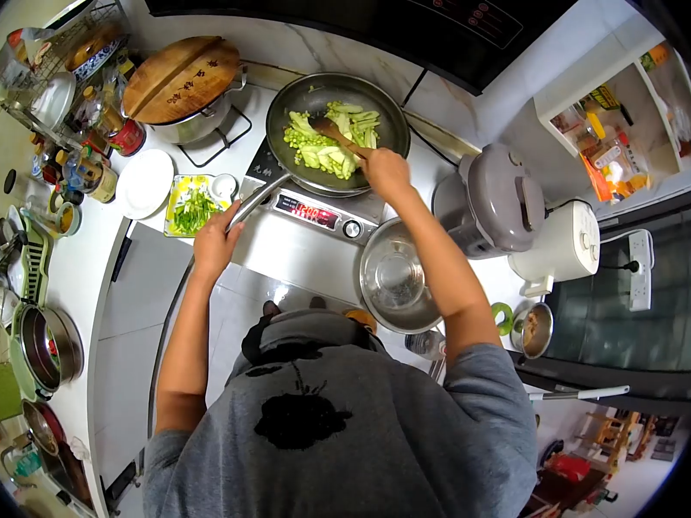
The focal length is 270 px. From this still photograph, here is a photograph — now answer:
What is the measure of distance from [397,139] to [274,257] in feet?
1.391

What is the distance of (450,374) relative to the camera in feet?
0.909

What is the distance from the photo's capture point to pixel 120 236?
569 mm

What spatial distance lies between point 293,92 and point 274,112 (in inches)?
3.10

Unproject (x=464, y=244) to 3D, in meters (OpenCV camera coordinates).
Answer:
(0.334, -0.038, 0.690)

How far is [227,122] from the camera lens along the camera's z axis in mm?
609

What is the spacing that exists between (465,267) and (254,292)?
1182 mm

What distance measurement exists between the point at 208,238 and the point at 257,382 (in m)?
0.258

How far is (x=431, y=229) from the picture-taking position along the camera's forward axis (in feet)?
1.299

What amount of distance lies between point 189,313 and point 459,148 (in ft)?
2.721

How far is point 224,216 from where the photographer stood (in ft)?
1.431

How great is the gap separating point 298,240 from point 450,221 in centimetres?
40.4

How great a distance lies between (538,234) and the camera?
61.4cm

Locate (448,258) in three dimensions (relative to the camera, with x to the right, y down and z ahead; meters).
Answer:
(0.154, 0.000, 0.378)

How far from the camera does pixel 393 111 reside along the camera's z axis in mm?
573

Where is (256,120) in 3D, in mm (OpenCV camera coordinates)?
(-256, -403, 668)

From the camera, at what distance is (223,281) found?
130.5cm

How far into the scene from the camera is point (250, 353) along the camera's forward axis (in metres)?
0.379
